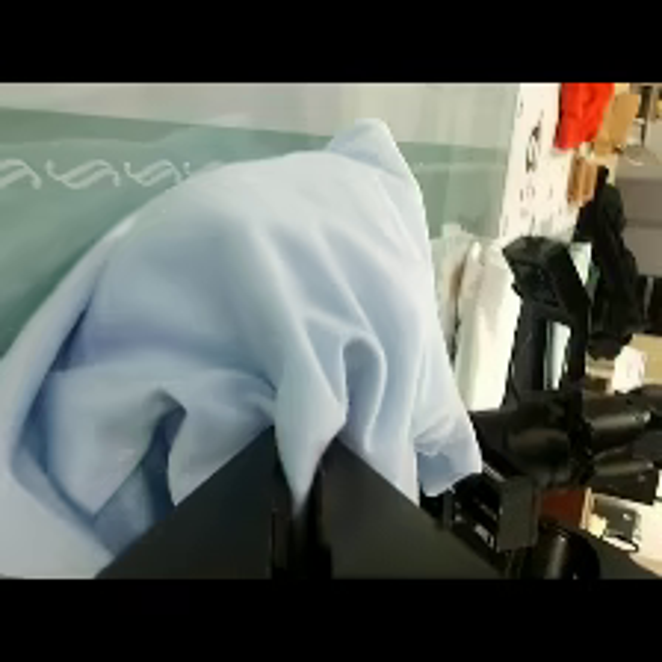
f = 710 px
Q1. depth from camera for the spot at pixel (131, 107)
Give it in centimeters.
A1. Its depth is about 24.4 centimeters.

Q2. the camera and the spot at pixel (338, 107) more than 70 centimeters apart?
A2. No.

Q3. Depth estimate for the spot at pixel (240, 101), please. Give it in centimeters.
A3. It's 30.2 centimeters away.

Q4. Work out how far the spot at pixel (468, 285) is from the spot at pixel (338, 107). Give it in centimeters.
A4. About 33.3 centimeters apart.

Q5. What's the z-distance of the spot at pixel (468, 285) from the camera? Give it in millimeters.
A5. About 680 millimeters.

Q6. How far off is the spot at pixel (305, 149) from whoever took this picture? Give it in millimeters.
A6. Approximately 361 millimeters.

